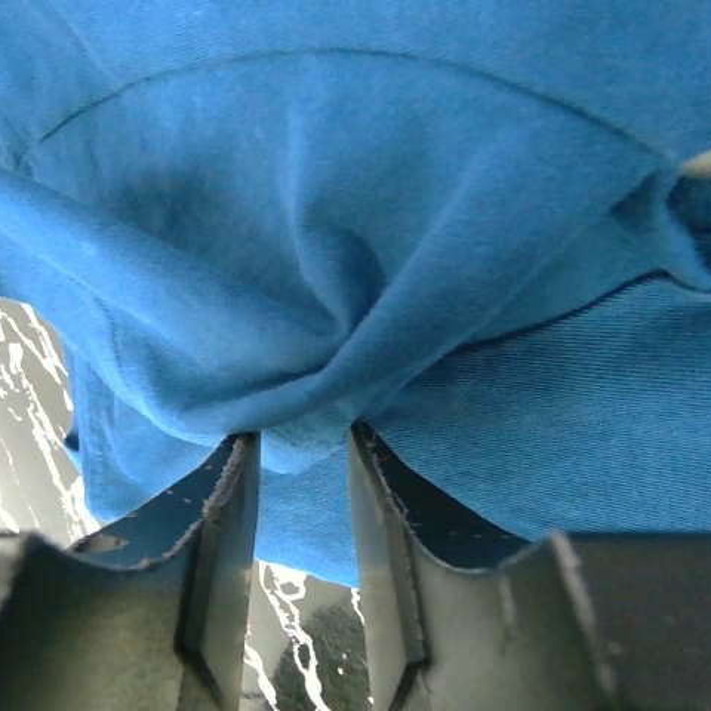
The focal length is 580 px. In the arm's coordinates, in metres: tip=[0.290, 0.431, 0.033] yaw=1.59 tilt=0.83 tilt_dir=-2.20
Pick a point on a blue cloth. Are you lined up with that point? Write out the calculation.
Blue cloth: pixel (289, 218)
Going straight down, the gripper lands at: (302, 437)
Gap right in the picture ≈ -0.005 m
Gap up in the picture ≈ 0.054 m
Picture right, in the arm's axes = (cos(yaw), sin(yaw)) = (cos(1.59), sin(1.59)) = (-0.019, 1.000)
Picture up, in the arm's axes = (-sin(yaw), cos(yaw)) = (-1.000, -0.019)
Move = gap right × picture right + gap up × picture up = -0.005 × (-0.019, 1.000) + 0.054 × (-1.000, -0.019) = (-0.054, -0.006) m
Goal = tip + move = (0.290, 0.431) + (-0.054, -0.006) = (0.236, 0.425) m
Length of the move = √((-0.054)² + (-0.006)²) = 0.054 m
Lined up (within 0.02 m)? 0.054 ≥ 0.02, so no
